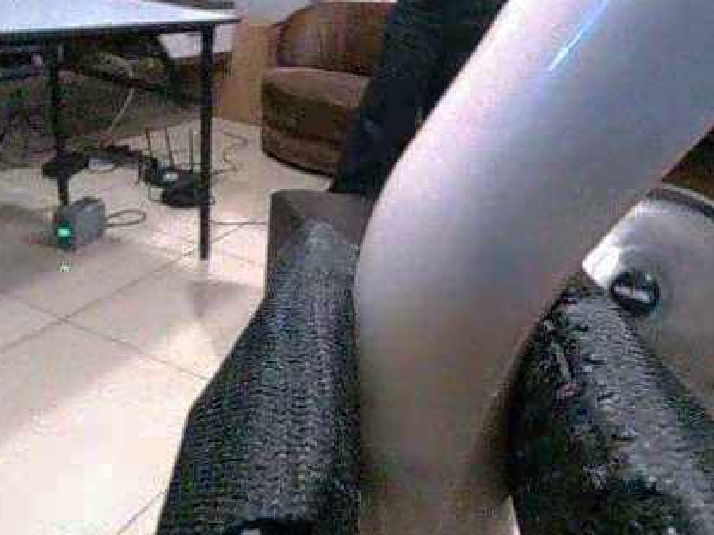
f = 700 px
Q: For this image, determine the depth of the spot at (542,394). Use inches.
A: 2.7 in.
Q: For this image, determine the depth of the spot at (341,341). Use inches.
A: 2.7 in.
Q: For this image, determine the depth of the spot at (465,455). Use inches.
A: 2.9 in.
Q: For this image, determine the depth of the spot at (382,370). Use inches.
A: 2.9 in.
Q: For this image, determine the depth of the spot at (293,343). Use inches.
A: 2.6 in.
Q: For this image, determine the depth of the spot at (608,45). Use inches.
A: 2.4 in.
